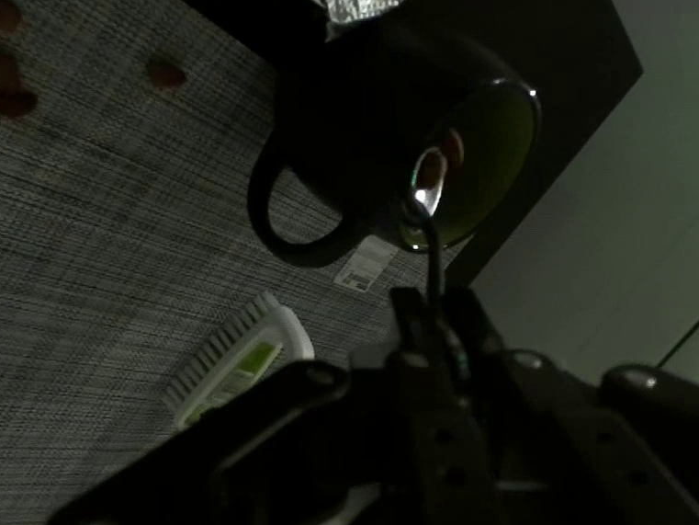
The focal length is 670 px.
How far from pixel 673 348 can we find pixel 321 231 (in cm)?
36.5

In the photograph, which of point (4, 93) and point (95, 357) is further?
point (95, 357)

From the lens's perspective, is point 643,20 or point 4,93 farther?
point 643,20

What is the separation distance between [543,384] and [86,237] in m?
0.26

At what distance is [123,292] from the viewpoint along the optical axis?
359 millimetres

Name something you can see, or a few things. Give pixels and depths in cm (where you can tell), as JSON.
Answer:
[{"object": "brush", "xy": [243, 374]}, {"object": "mat", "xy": [83, 248], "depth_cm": 32.6}, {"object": "silver metal spoon", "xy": [434, 244]}]

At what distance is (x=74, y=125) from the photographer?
0.932 ft

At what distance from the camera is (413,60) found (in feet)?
0.91

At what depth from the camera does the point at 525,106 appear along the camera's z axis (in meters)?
0.29

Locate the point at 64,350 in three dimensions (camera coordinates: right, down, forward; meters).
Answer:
(-0.155, 0.048, 0.357)

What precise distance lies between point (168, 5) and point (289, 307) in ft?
0.76

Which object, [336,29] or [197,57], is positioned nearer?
[336,29]

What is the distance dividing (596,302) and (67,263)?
1.638ft

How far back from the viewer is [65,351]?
1.177 ft

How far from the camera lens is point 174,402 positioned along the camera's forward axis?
0.42 meters

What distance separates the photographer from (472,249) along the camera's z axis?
56.6 cm

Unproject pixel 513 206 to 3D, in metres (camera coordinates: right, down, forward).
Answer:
(0.134, -0.046, 0.562)

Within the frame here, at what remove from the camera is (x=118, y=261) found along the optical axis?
0.34m
